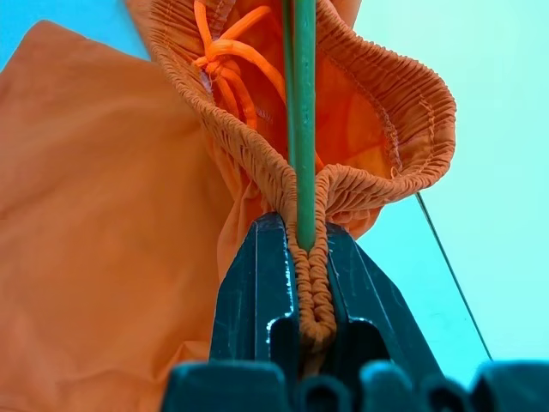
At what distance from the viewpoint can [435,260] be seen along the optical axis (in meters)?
0.311

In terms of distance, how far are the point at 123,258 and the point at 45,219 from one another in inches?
2.05

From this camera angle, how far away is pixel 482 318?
1.016 feet

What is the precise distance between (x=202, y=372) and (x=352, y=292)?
0.029m

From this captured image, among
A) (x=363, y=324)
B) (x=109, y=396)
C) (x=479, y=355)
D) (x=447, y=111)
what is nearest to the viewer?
(x=363, y=324)

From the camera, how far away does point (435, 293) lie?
0.300m

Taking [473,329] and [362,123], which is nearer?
[362,123]

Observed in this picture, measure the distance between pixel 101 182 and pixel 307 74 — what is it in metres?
0.192

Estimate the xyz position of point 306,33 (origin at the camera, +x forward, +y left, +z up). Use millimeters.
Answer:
(71, -7, 36)

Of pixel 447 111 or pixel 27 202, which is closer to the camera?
pixel 447 111

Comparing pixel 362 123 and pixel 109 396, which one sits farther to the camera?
pixel 109 396

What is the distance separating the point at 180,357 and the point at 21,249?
0.383 feet

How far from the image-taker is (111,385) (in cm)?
19.1

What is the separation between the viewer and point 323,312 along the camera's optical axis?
0.201ft

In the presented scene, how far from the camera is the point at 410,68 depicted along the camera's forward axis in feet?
0.408

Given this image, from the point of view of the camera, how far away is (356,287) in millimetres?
62

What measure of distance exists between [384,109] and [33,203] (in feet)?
0.684

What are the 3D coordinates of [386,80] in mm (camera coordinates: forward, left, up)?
(130, -44, 47)

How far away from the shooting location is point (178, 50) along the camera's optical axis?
137mm

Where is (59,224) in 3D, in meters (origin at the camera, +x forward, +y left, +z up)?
(0.208, 0.133, -0.014)

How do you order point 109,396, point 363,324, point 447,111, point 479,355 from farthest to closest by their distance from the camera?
point 479,355 → point 109,396 → point 447,111 → point 363,324

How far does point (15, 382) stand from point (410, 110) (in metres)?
0.243

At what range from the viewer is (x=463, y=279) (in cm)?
31.7
